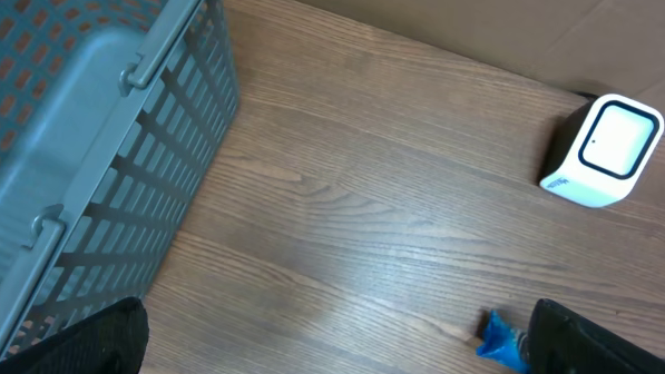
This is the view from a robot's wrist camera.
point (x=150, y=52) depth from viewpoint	22.0 centimetres
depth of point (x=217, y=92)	38.1 centimetres
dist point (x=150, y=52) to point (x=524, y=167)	47.8 centimetres
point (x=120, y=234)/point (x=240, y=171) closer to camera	point (x=120, y=234)
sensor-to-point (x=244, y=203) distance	47.9 centimetres
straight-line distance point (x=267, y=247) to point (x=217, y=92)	20.1 centimetres
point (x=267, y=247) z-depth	46.8 centimetres
